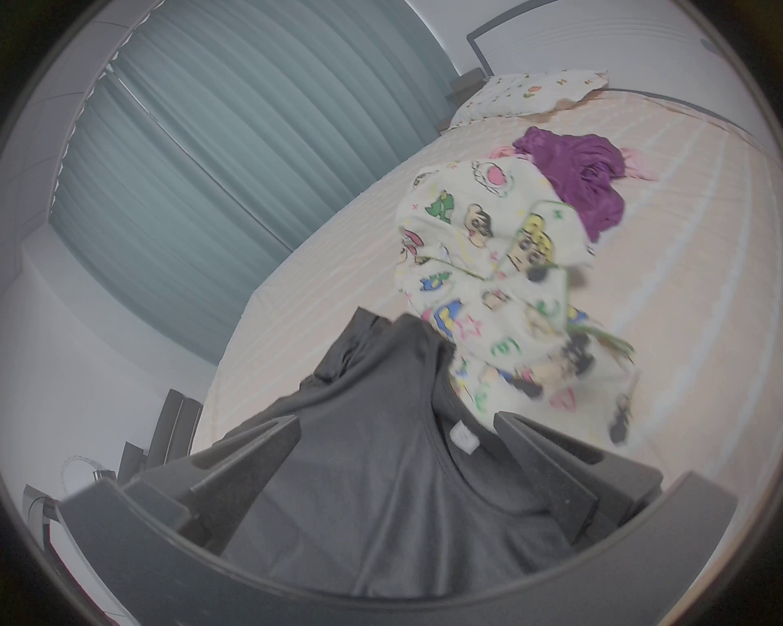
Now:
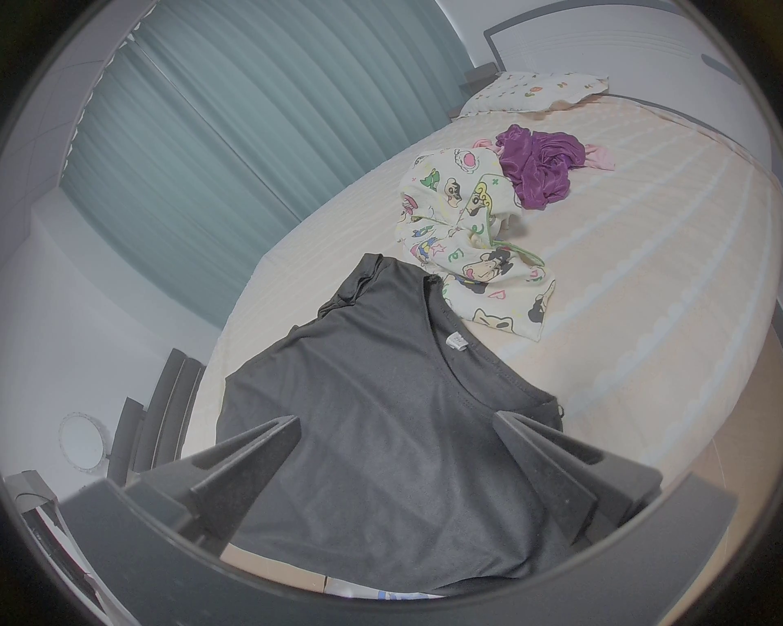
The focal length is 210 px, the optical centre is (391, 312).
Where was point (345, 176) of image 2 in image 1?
[334, 202]
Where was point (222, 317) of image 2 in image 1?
[217, 357]
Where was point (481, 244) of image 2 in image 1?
[548, 330]
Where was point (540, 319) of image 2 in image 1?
[623, 437]
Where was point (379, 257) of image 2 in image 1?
[375, 318]
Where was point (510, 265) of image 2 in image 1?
[590, 361]
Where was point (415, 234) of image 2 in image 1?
[424, 285]
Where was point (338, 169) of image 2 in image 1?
[327, 195]
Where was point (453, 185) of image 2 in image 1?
[478, 215]
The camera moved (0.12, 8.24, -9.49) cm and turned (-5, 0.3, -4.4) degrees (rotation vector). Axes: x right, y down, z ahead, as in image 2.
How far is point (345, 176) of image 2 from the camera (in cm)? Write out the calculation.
Same point in image 1: (334, 202)
Lens distortion: too large to triangulate
Estimated depth ≈ 132.2 cm
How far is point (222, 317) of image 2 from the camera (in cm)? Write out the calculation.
Same point in image 1: (217, 357)
Lens distortion: too large to triangulate
Estimated depth ≈ 193.6 cm
